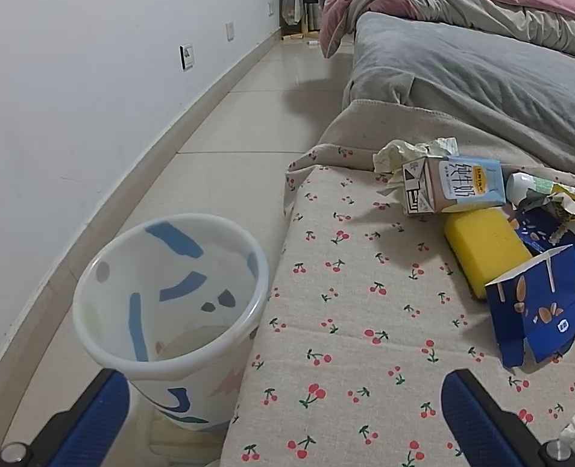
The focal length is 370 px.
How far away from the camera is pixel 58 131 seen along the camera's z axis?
0.632 m

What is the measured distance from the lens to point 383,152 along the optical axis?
0.324 m

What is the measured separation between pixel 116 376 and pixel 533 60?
86.3cm

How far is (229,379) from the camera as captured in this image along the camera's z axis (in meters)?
0.303

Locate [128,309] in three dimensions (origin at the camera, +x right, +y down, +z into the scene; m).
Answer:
(-0.179, 0.082, 0.383)

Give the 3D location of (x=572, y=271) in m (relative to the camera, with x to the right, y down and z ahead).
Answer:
(0.236, 0.025, 0.239)

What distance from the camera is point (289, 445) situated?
19.5 centimetres

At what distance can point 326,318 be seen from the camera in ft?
0.876

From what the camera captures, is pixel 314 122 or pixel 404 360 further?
pixel 314 122

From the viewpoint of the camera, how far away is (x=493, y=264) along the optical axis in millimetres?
261

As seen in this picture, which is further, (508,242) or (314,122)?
(314,122)

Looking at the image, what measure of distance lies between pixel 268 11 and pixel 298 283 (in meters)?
2.323

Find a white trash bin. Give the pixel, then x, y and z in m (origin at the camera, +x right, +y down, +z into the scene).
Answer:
(171,313), at (-0.145, 0.098, 0.441)

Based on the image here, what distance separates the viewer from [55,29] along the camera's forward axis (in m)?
0.562

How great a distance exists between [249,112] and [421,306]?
4.018 ft

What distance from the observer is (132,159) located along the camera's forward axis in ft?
3.025

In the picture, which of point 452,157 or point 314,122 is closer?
point 452,157

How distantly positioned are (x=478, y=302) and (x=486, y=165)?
5.34 inches
